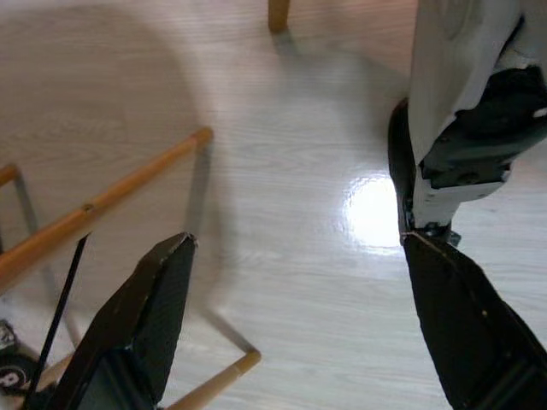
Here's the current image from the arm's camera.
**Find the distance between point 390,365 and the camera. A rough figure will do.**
about 574 millimeters

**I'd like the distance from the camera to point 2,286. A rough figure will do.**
about 260 millimeters

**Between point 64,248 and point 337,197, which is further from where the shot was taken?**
point 337,197

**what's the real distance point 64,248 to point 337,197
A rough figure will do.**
about 360 millimeters

